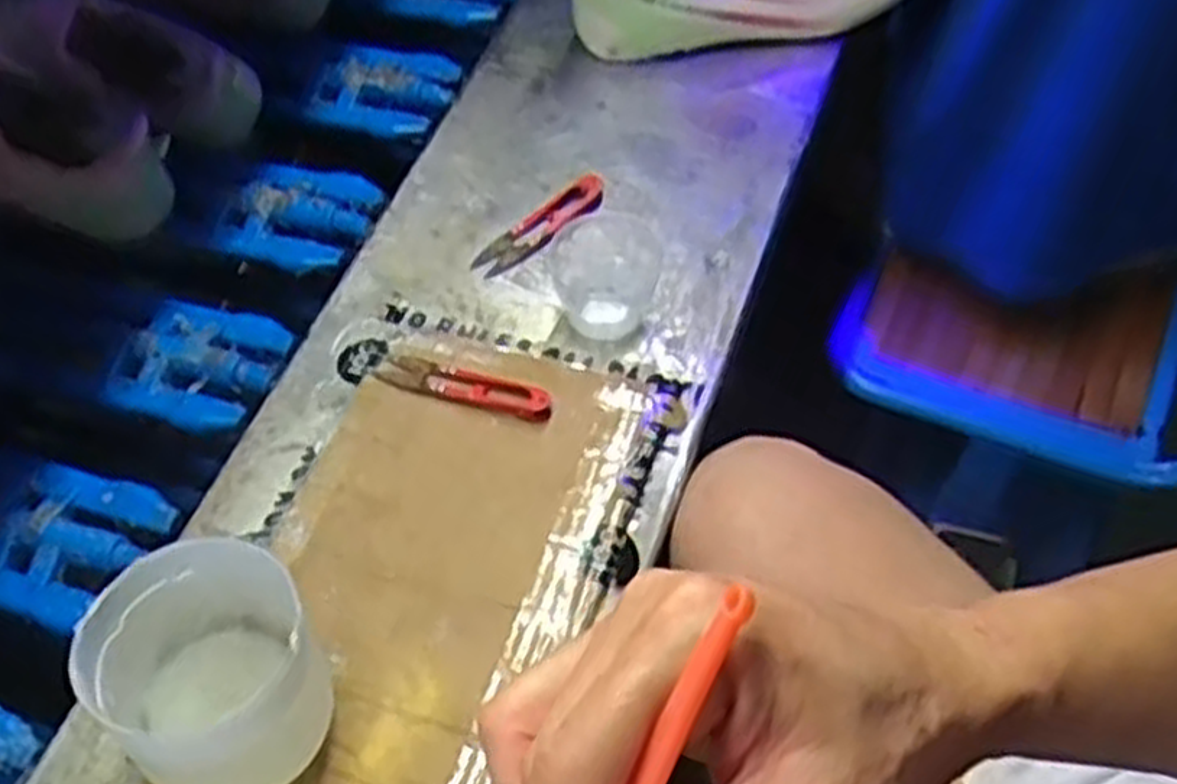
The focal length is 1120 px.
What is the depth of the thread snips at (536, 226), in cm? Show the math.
Edges: (472, 269), (600, 177)
Physical size ≈ 9.8 cm
Apparent size = √((600 - 472)² + (269 - 177)²) = 158 px
Depth = focal length × physical size / apparent size = 1120 × 9.8 / 158 = 69.5 cm
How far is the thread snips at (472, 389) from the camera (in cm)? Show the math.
Edges: (376, 365), (552, 409)
Physical size ≈ 10.0 cm
Apparent size = √((552 - 376)² + (409 - 365)²) = 181 px
Depth = focal length × physical size / apparent size = 1120 × 10.0 / 181 = 61.9 cm
